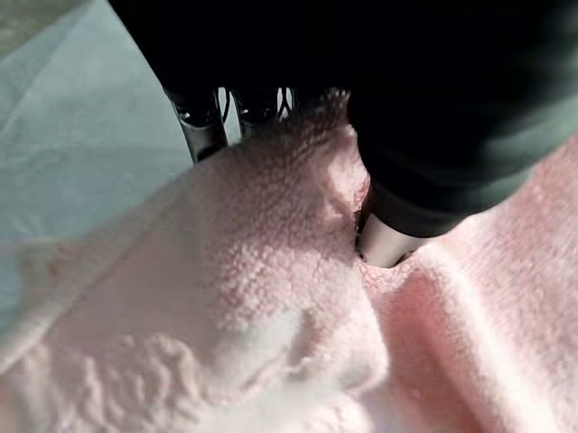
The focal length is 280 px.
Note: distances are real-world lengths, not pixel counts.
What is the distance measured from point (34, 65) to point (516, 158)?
10.62 inches

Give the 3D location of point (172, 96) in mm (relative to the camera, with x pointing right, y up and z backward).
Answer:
(-43, 48, -100)

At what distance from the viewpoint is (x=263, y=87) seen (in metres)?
0.080

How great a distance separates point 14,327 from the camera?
0.156 meters

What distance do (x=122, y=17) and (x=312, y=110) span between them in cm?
6.5

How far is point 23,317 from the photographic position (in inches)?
6.19

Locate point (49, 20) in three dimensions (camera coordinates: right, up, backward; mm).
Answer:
(-151, 131, -170)

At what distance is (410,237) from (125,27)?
0.096 metres

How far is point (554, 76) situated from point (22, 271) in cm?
24.0

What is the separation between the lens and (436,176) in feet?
0.207

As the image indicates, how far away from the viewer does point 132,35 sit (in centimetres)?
7.2

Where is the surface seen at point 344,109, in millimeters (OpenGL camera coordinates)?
(19, 47, -109)

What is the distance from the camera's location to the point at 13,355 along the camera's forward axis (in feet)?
0.481

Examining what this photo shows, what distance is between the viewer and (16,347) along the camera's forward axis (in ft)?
0.491

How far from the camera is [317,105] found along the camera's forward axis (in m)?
0.111

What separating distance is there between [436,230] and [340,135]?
54mm

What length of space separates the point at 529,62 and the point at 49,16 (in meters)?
0.249

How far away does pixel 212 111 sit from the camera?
0.110 m
